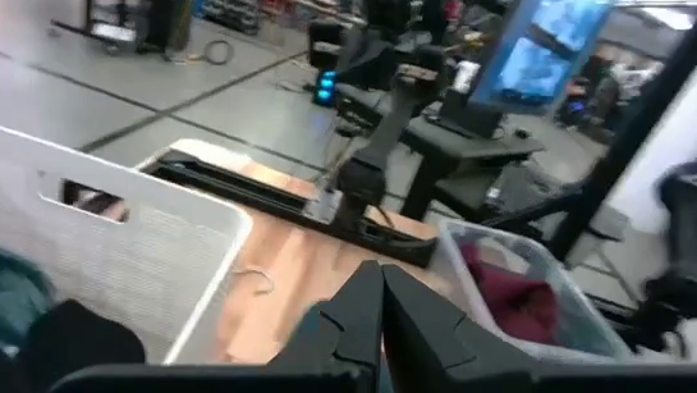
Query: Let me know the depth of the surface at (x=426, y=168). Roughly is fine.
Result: About 100 centimetres
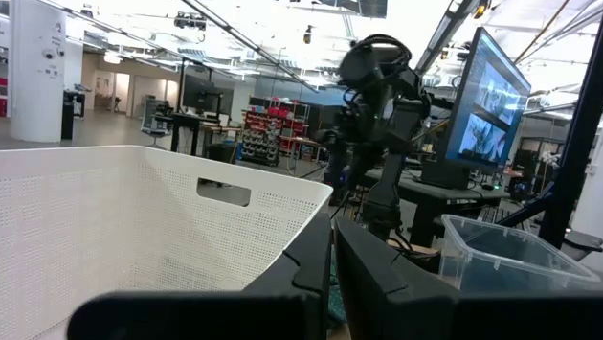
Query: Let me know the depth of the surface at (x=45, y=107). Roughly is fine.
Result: About 355 centimetres
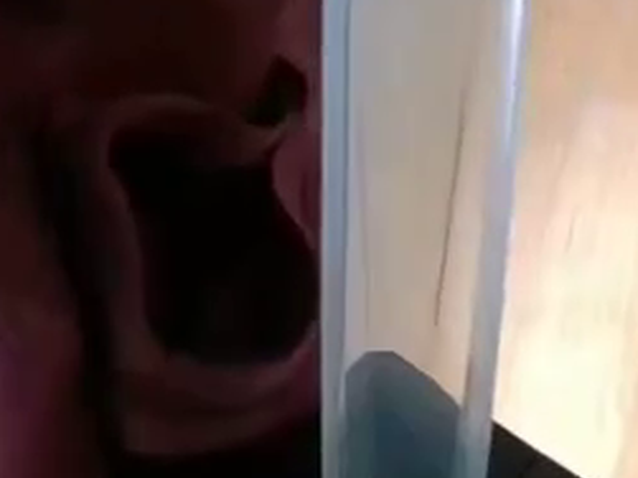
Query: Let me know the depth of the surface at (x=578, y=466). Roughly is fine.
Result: About 22 centimetres
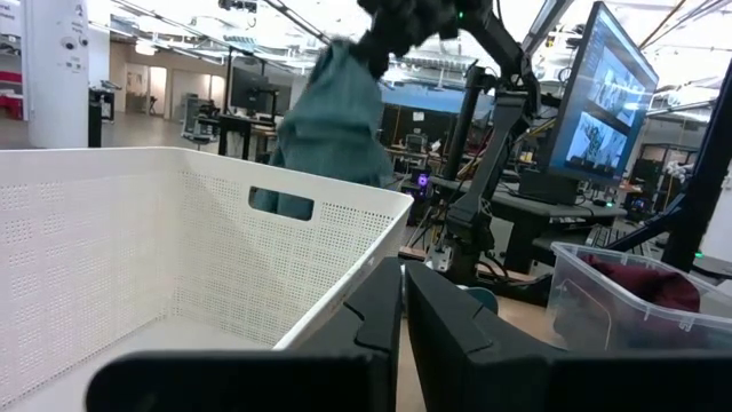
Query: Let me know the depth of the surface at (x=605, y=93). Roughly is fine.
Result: About 97 centimetres
